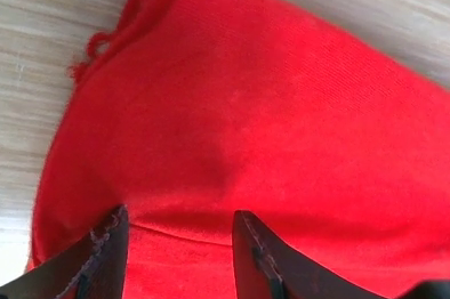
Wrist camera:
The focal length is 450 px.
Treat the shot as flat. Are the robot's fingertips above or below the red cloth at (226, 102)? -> below
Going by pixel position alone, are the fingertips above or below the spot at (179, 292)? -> above
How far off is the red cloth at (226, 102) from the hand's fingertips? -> 40 mm
